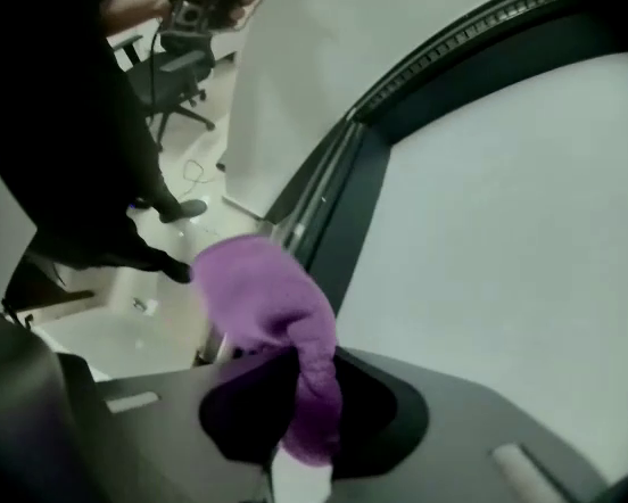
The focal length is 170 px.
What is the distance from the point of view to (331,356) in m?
0.086

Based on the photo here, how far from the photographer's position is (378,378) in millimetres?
57

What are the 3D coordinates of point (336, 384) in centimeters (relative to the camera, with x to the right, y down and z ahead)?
(1.2, 7.5, 8.2)

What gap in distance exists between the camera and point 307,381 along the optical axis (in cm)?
8.3

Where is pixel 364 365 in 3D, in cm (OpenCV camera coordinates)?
(2.4, 5.4, 7.0)

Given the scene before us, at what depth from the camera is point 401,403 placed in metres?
0.041

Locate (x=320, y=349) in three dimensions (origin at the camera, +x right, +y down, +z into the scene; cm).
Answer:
(0.3, 5.5, 8.7)

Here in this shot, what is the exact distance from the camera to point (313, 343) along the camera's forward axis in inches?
3.50

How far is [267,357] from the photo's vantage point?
75mm

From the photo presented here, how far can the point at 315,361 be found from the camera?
85 millimetres

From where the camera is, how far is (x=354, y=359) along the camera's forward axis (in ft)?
0.256

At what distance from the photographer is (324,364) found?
0.084 m
